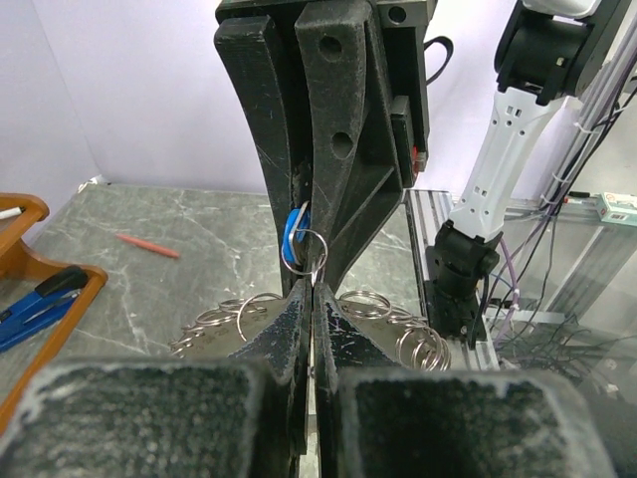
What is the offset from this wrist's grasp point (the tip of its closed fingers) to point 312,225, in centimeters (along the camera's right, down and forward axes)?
(-0.3, -2.5, 0.8)

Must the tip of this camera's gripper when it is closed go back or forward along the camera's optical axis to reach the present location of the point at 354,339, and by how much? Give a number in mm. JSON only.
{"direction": "back", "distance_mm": 58}

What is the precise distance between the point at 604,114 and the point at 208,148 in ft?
2.513

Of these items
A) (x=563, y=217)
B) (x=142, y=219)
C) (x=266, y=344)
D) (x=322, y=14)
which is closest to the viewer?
(x=266, y=344)

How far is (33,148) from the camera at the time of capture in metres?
0.720

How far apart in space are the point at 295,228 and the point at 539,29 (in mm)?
378

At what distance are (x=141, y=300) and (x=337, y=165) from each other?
0.576 m

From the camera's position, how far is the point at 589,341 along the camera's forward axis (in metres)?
1.022

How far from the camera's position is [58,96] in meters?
0.760

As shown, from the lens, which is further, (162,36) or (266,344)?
(162,36)

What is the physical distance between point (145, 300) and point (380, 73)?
0.596 meters

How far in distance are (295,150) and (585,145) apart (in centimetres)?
79.3

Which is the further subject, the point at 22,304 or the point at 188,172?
the point at 188,172

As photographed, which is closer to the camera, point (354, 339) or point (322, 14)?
point (354, 339)

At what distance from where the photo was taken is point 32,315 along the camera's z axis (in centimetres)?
56.0

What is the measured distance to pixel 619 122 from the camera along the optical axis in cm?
78.1

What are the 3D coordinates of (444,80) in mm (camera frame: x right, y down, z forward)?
(234, -297, 714)

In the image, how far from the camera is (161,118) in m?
0.805

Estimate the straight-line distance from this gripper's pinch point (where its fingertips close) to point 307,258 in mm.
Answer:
18

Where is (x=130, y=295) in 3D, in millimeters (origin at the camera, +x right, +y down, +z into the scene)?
(-305, 88, 634)

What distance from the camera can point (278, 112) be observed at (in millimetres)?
146

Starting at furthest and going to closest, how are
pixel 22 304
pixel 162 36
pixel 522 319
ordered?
pixel 522 319 > pixel 162 36 > pixel 22 304

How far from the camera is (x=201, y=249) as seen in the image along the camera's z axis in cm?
71.9

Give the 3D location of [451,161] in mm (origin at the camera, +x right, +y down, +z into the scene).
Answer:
(284, -169, 826)

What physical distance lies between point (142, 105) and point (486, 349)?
77.7cm

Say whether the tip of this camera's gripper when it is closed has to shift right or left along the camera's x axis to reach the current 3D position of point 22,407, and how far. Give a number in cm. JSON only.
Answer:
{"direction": "left", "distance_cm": 2.6}

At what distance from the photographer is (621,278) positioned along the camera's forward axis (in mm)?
919
